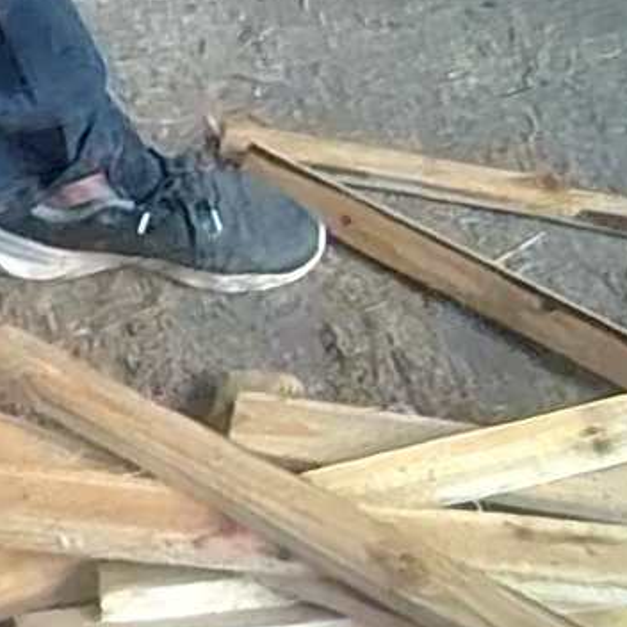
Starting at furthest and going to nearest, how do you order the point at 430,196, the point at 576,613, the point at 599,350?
the point at 430,196 → the point at 599,350 → the point at 576,613

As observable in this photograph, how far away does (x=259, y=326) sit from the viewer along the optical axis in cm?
89.1

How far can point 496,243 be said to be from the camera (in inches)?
38.18

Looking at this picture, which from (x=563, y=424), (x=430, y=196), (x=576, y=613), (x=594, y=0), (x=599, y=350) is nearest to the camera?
(x=576, y=613)

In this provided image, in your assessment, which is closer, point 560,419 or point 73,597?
point 73,597

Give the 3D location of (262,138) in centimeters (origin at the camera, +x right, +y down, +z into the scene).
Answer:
(-4.6, -15.8, 99.7)

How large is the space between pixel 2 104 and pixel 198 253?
0.630 ft

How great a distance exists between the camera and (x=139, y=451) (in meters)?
0.696

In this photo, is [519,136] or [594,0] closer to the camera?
[519,136]

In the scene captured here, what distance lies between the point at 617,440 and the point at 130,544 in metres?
0.329

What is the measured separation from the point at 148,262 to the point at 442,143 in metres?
0.307

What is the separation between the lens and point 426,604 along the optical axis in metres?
0.617

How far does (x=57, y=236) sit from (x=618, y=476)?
0.453 meters

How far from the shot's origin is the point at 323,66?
1107mm

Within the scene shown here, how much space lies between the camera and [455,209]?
3.228 ft

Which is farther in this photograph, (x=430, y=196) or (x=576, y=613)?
(x=430, y=196)

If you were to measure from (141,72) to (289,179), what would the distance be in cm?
23.7

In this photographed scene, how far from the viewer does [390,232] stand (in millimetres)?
928

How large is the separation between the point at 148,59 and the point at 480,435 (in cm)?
56.3

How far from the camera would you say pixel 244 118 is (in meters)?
1.031

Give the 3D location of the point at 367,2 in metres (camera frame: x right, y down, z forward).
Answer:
(0.059, -0.336, 1.187)

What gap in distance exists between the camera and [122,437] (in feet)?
2.307

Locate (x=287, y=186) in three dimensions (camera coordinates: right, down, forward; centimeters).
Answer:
(-2.3, -11.2, 97.0)
